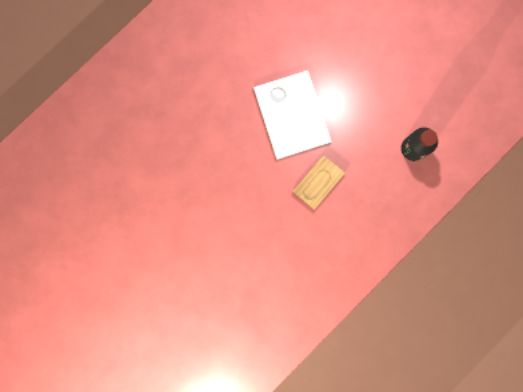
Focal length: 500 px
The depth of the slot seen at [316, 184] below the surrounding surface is 3 millimetres.
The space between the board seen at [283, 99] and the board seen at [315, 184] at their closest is 21 millimetres.
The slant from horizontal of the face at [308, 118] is 0 deg.
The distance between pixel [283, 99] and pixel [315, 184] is 194 millimetres.
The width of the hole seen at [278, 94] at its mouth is 32 millimetres.
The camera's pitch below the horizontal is 85 deg.
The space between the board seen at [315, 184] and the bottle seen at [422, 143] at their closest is 128 millimetres.
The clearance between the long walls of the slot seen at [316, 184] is 29 millimetres.
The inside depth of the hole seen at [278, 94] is 6 millimetres.
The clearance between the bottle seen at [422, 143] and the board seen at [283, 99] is 146 millimetres.
